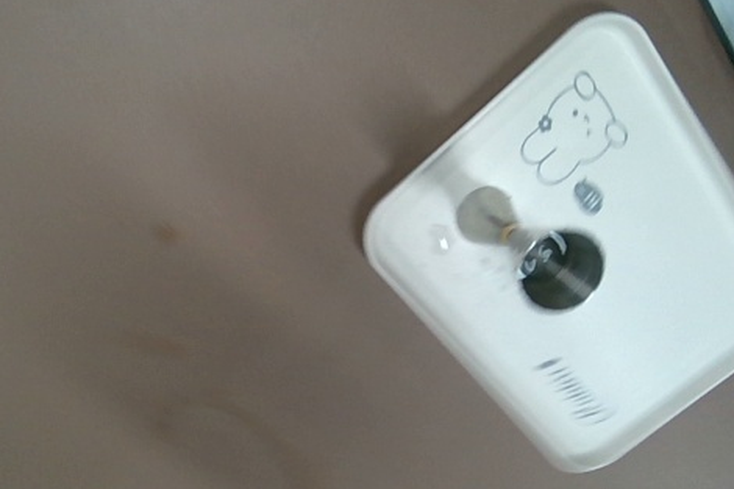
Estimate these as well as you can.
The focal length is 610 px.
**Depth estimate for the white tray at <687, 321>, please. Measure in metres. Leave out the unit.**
0.475

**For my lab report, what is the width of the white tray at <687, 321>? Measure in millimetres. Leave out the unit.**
231

